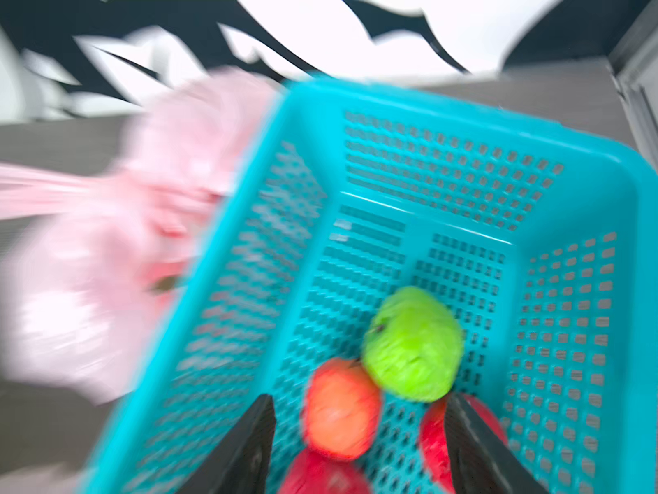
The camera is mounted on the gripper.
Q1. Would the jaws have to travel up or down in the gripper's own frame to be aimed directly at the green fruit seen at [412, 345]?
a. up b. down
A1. b. down

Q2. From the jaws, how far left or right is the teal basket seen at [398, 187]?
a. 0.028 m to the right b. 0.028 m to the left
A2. a. 0.028 m to the right

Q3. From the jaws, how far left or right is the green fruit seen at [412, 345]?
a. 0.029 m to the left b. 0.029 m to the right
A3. b. 0.029 m to the right

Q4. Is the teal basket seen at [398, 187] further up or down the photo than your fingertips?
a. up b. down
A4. a. up

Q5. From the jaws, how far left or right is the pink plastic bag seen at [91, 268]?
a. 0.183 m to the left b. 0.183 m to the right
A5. a. 0.183 m to the left

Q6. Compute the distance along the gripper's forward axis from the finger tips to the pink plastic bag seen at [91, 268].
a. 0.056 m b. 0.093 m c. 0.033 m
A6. b. 0.093 m

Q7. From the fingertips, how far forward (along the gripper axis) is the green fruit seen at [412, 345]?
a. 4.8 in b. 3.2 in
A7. b. 3.2 in

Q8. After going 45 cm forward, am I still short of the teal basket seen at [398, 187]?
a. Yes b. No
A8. b. No

